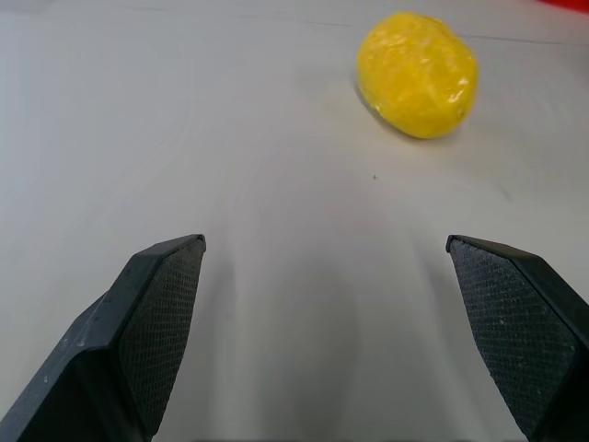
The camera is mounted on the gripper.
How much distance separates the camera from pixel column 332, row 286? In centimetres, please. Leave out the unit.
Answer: 12.9
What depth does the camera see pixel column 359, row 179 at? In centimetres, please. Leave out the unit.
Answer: 16.5
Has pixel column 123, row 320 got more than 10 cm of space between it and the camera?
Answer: nope
